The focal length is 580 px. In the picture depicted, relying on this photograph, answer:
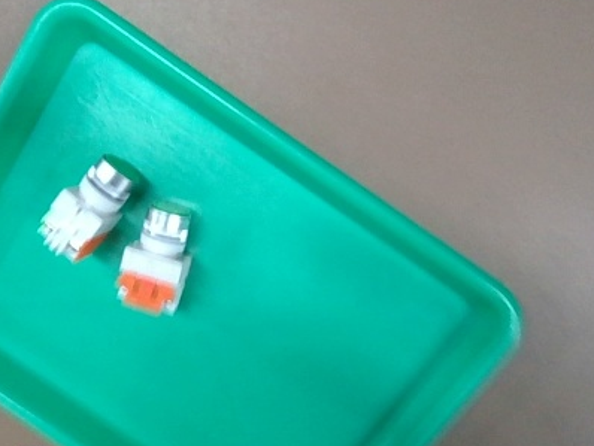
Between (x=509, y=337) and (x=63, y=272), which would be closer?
(x=509, y=337)

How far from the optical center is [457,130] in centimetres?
34.7

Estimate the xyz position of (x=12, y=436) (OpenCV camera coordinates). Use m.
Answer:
(-0.202, 0.151, 0.385)

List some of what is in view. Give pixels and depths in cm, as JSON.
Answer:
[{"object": "green tray", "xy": [266, 399], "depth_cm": 37.5}]

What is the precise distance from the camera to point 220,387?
0.375m

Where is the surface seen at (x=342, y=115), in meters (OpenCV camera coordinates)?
(0.026, -0.062, 0.348)

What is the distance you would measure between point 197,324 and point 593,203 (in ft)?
0.820

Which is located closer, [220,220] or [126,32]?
[126,32]

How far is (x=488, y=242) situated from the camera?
1.167 feet

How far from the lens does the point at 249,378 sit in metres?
0.374

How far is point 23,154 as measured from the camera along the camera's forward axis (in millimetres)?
359

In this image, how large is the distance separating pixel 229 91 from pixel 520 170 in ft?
0.579

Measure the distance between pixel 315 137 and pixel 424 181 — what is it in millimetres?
69

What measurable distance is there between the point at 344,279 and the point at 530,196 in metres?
0.119

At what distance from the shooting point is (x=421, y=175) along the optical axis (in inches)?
13.84

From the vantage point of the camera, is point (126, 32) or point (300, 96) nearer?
point (126, 32)

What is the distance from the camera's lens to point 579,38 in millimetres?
338

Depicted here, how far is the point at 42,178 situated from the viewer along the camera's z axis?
1.184 feet
